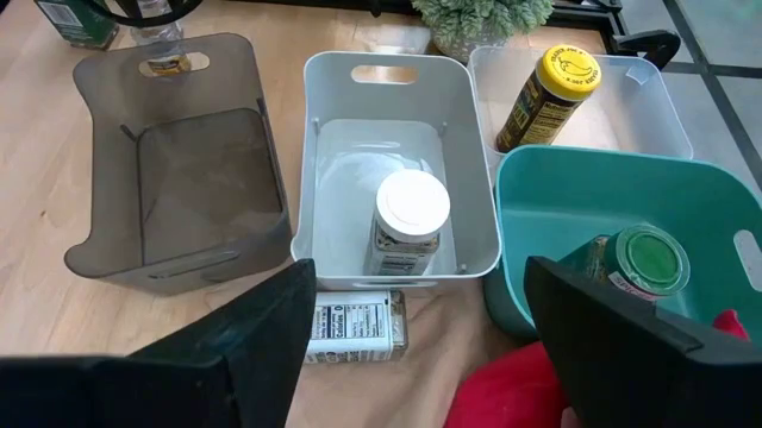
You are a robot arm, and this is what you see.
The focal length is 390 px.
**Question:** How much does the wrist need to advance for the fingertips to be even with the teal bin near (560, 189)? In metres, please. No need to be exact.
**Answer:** about 0.23 metres

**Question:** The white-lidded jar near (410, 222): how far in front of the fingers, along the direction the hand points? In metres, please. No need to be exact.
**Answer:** about 0.12 metres

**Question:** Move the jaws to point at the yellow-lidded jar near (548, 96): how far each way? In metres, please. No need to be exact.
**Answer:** 0.12 metres right, 0.04 metres up

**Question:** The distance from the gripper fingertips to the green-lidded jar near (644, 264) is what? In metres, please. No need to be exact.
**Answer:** about 0.19 metres

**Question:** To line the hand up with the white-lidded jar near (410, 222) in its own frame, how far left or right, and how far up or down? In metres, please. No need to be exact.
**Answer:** 0.01 metres right, 0.03 metres down

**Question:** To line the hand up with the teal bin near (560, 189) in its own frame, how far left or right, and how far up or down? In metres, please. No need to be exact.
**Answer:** 0.15 metres right, 0.04 metres down

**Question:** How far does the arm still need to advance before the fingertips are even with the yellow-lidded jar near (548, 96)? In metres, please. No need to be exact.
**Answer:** about 0.23 metres

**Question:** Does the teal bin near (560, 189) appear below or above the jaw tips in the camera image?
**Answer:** above

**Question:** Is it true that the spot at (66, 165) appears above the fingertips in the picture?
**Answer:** yes

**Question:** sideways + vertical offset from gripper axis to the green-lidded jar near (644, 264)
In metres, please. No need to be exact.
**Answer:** 0.15 metres right, 0.05 metres down

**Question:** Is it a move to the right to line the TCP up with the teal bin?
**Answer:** yes

